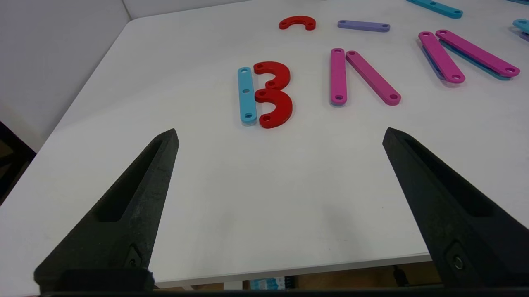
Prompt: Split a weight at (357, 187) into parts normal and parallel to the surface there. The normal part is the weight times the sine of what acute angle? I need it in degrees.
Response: 90

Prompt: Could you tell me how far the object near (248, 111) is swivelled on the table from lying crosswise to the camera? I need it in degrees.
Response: 84

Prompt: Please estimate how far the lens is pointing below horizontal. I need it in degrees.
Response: 48

